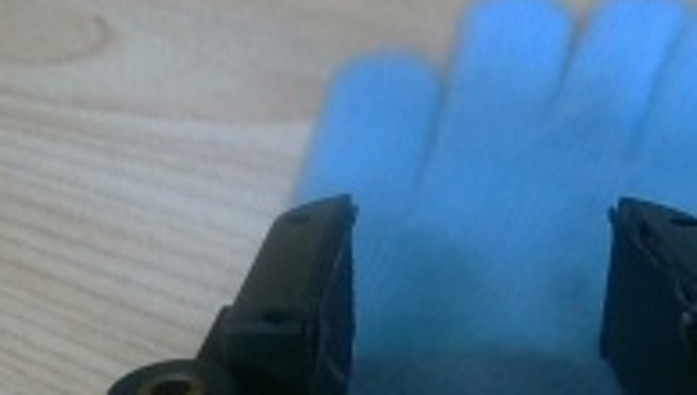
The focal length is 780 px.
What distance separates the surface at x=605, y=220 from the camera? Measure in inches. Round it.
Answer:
Depth: 4 inches.
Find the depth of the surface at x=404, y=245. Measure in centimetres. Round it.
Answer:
About 11 centimetres.
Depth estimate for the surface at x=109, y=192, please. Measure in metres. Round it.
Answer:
The surface at x=109, y=192 sits about 0.14 metres away.
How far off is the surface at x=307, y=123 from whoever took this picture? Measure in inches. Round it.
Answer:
6 inches from the camera.
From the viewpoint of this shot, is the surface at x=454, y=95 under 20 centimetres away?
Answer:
Yep.
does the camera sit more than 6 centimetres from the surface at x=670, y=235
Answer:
Yep.
